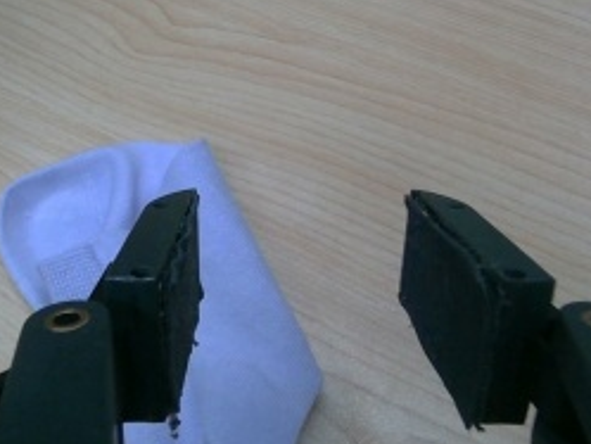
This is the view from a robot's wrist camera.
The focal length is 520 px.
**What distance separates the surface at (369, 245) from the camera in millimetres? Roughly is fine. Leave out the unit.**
179

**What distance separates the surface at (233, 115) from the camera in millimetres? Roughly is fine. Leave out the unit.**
211

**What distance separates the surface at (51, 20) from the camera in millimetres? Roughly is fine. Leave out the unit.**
246

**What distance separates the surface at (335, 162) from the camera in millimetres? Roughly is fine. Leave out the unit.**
198

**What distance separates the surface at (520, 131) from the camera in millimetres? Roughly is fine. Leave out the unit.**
207

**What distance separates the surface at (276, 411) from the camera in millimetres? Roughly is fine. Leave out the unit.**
148

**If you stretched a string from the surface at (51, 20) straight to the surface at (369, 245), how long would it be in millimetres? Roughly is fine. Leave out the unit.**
195

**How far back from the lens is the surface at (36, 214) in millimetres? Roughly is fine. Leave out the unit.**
178

